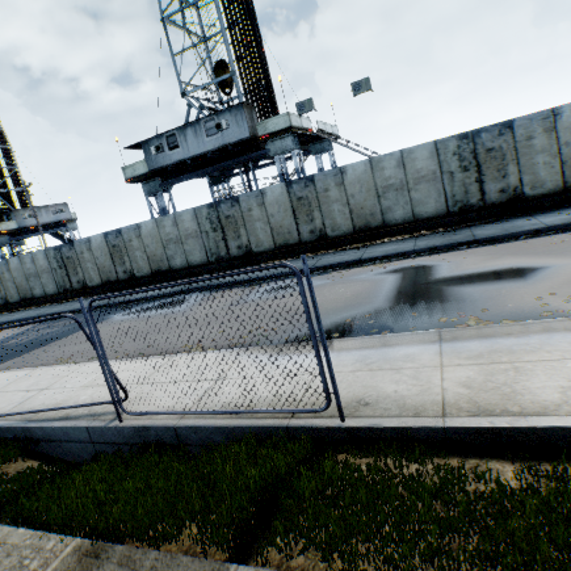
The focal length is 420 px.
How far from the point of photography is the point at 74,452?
7328 mm

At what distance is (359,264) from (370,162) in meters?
4.69

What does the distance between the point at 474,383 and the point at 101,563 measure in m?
4.80

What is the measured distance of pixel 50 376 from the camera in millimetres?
10347

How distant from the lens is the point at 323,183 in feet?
59.5

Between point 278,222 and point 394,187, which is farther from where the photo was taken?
point 278,222

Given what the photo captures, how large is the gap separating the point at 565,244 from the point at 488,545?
34.3 ft

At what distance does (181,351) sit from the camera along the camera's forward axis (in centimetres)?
1054

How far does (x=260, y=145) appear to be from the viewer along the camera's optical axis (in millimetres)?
23298

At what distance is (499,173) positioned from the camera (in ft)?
53.2

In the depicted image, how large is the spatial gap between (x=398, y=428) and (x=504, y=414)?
3.78 ft

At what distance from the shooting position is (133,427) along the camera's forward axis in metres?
6.66

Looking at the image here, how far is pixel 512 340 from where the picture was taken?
6.76m

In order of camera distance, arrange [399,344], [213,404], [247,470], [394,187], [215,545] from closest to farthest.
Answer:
[215,545] < [247,470] < [213,404] < [399,344] < [394,187]

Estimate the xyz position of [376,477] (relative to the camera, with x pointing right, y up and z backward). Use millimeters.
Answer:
(950, -2062, -4757)

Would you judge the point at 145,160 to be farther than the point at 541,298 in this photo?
Yes

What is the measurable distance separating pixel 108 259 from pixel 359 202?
46.4 ft

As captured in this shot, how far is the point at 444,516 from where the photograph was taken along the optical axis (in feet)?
12.8

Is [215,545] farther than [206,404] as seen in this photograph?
No

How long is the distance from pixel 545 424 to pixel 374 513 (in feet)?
6.95

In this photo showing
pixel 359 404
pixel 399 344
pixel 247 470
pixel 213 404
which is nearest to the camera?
pixel 247 470

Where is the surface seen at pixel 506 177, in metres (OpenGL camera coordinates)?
(7.93, 3.97, -16.18)

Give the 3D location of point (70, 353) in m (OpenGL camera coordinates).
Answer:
(-6.94, -2.18, -12.89)
